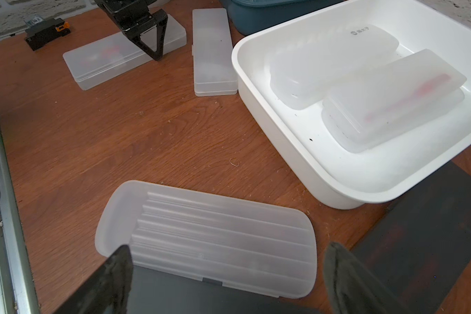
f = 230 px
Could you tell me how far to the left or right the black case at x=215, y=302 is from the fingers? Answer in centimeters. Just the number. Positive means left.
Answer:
+1.4
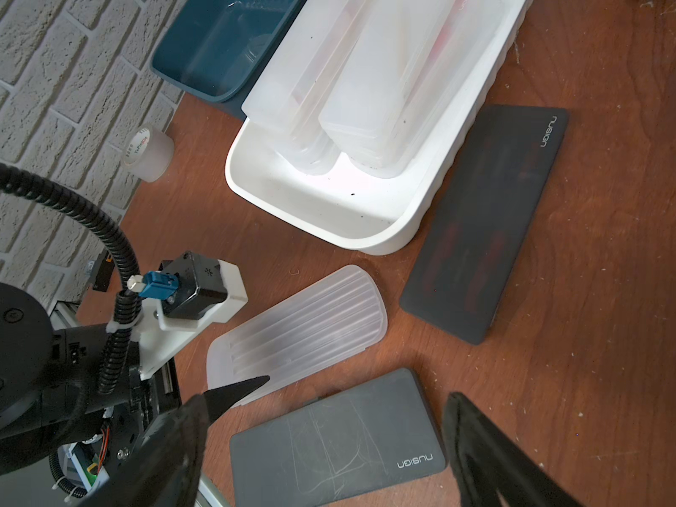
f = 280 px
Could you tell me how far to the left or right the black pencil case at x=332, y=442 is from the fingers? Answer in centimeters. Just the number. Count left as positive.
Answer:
-0.3
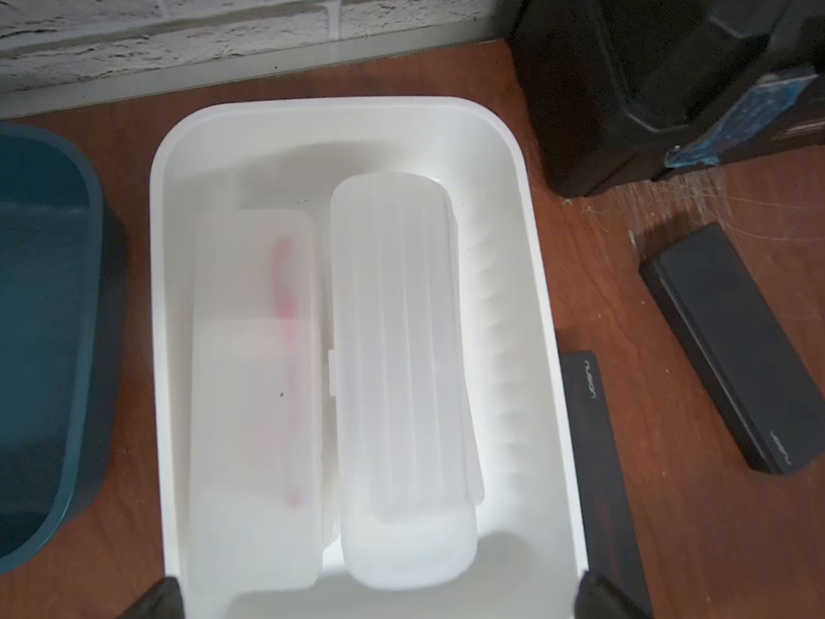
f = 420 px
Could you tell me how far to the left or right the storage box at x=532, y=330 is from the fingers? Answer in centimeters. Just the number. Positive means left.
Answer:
-10.1
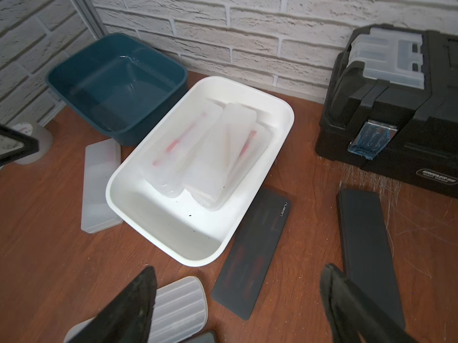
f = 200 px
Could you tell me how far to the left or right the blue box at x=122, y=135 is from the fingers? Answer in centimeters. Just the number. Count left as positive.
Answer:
+26.1
